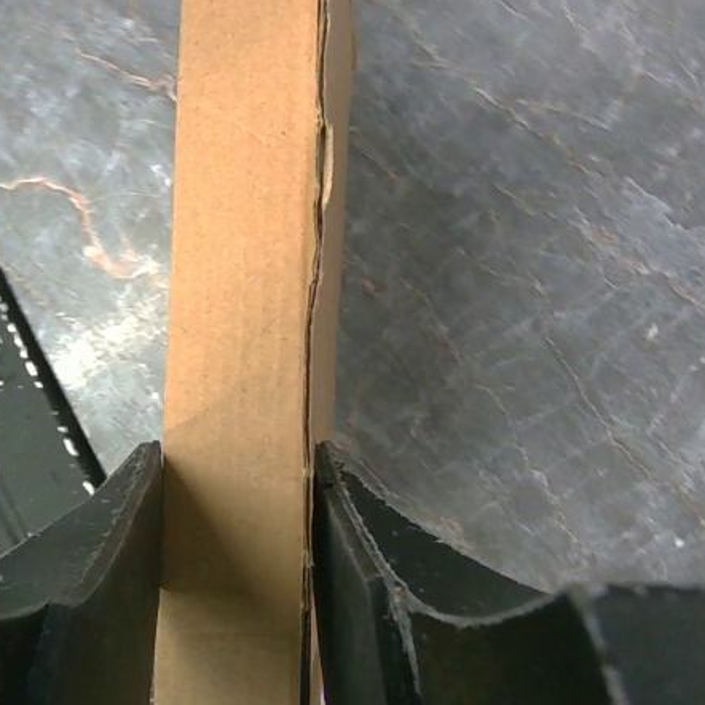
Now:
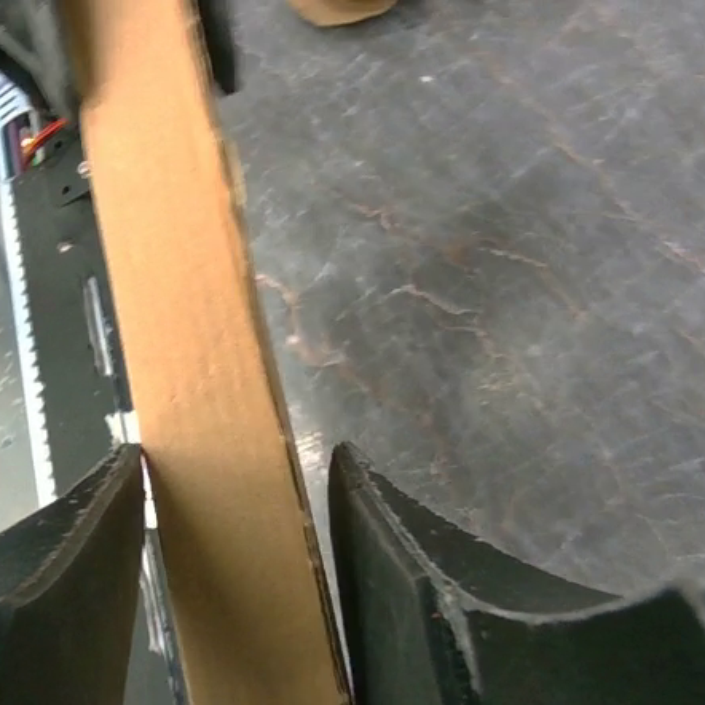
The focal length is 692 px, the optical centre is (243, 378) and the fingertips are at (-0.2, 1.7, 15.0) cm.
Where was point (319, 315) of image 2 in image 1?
[116, 216]
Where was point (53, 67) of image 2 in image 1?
out of view
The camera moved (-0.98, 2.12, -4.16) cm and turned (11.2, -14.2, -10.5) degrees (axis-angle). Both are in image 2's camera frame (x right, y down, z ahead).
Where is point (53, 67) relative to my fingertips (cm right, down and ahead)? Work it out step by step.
Same point in image 1: out of view, so can't triangulate
Depth: about 16.0 cm
Right of the camera = (x - centre x) * depth / focal length = (53 - 243) * 16.0 / 692 = -4.4 cm
Down from the camera = (y - centre y) * depth / focal length = (67 - 378) * 16.0 / 692 = -7.2 cm
Offset = (right, down, depth) - fingertips = (-4.4, -7.2, 16.0) - (-0.2, 1.7, 15.0) = (-4.2, -8.9, 1.0) cm
Would closing now pinch that exact spot? no
